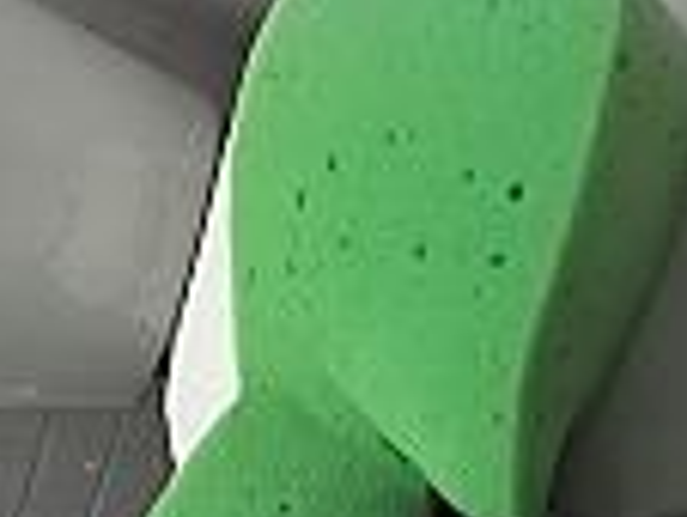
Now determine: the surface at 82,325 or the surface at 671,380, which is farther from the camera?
the surface at 82,325
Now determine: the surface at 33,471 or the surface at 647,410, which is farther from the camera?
the surface at 33,471
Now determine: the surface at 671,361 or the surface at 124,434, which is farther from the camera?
the surface at 124,434
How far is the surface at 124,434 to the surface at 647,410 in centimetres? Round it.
68 cm
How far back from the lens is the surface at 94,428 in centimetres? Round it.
67 cm
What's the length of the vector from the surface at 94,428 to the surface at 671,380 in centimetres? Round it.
70 cm
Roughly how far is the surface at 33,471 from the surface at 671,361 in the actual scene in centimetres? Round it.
75 cm
